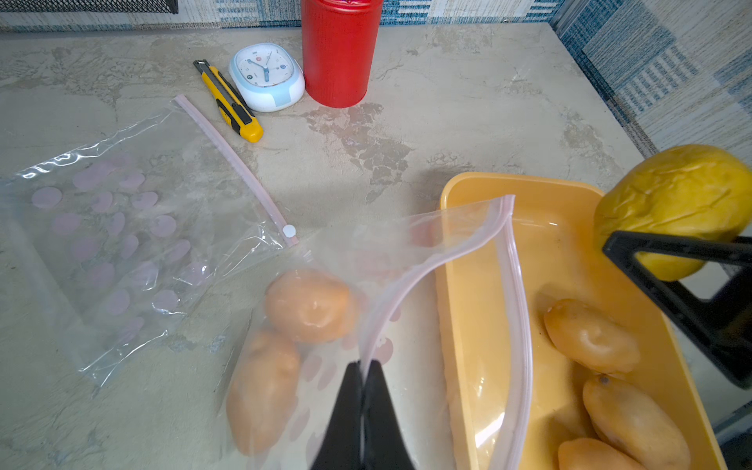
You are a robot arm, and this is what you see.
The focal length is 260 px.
Q: Quick one: is the potato at pixel (x=588, y=338) under 0.03 m wide?
A. No B. Yes
A: A.
Q: Does the clock fit in 0.04 m of space side to side?
A. Yes B. No
A: B.
Q: Give the depth of the potato at pixel (x=588, y=338) relative to the camera.
A. 0.276 m B. 0.409 m
A: A.
Q: Tell me which of the bag at pixel (x=145, y=214) and the clock sits nearer to the lens.
A. the clock B. the bag
A: B.
Q: Looking at this photo, what's the depth of the yellow tray?
A. 0.219 m B. 0.366 m C. 1.026 m D. 0.613 m
A: B.
